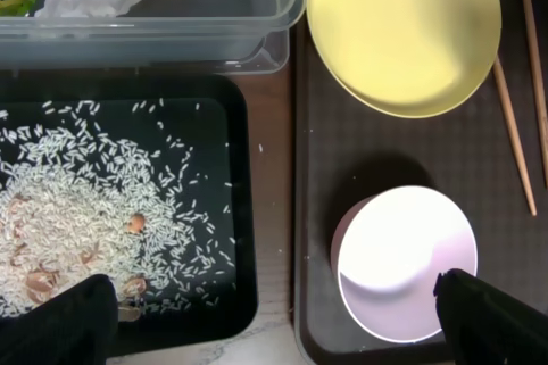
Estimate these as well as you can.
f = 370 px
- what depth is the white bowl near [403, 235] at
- 32.4 cm.
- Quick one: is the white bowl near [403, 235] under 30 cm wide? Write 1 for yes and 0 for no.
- 1
